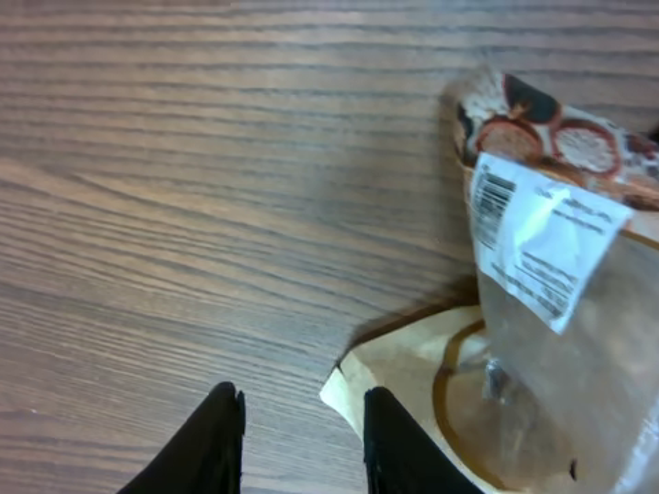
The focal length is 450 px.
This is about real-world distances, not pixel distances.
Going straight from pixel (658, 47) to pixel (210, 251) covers 8 in.
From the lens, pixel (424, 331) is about 9 in away.
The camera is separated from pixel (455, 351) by 8 in.
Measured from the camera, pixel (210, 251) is 9 in away.
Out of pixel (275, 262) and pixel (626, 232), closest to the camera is pixel (626, 232).
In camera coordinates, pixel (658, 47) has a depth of 7 in.
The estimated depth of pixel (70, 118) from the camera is 8 in.
